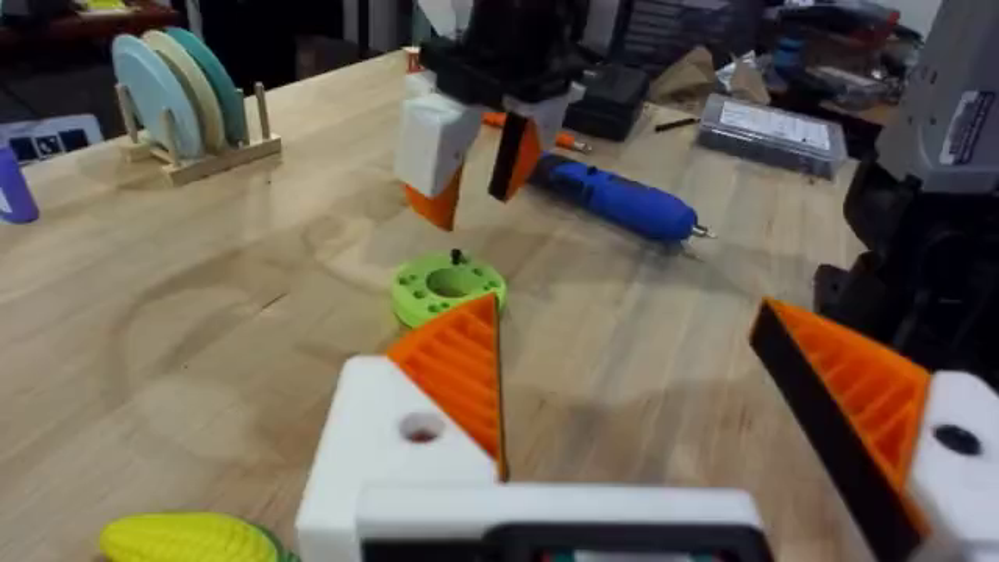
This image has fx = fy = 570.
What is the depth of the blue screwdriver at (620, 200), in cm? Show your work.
Physical size ≈ 4.4 cm
Edges: (611, 222), (629, 180)
Apparent size = sqrt((629 - 611)^2 + (222 - 180)^2) = 46 px
Distance = focal length * physical size / apparent size = 570 * 4.4 / 46 = 54.5 cm
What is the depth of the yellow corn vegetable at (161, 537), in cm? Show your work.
Physical size ≈ 7.6 cm
Edges: (100, 537), (273, 537)
Apparent size = 273 - 100 = 173 px
Distance = focal length * physical size / apparent size = 570 * 7.6 / 173 = 25.0 cm
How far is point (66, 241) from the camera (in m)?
0.449
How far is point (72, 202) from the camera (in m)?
0.494
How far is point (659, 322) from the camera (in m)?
0.465
